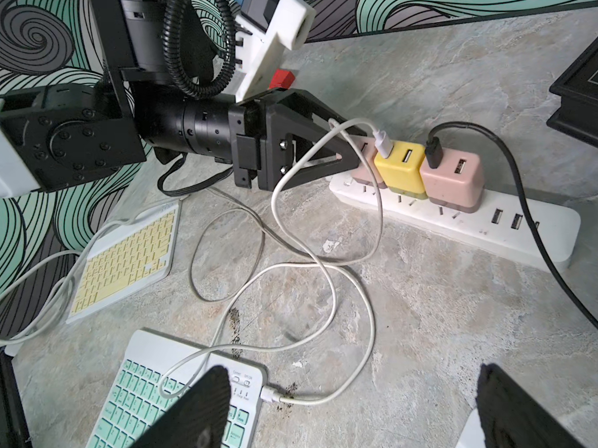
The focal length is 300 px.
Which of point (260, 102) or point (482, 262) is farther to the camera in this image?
point (260, 102)

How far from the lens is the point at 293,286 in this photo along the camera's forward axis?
329 millimetres

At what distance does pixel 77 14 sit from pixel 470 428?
0.87 meters

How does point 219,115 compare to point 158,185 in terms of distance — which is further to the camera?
point 158,185

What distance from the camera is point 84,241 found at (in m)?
0.73

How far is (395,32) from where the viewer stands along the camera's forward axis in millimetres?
394

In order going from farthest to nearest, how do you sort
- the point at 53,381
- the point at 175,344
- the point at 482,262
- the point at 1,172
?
the point at 53,381 → the point at 175,344 → the point at 1,172 → the point at 482,262

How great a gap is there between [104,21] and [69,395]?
489mm

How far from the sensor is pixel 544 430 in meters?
0.06

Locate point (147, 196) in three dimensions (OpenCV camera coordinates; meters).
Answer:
(-0.289, -0.052, 0.638)

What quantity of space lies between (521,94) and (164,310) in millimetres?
498

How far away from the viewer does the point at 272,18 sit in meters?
0.23

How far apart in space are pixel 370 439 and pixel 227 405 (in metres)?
0.18

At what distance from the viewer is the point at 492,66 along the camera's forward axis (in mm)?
281

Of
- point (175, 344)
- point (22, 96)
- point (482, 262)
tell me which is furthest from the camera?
point (175, 344)

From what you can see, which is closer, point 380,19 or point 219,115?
point 219,115

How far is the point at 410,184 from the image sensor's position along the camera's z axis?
24.6cm

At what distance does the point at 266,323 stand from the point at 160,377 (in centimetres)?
16.0

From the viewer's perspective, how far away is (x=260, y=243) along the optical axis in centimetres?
38.7

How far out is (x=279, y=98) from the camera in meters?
0.28

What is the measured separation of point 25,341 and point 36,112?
1.938 ft

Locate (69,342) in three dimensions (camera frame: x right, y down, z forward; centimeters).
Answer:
(-36.9, 18.0, 56.3)

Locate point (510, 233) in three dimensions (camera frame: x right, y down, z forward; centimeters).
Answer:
(16.4, 0.7, 20.7)
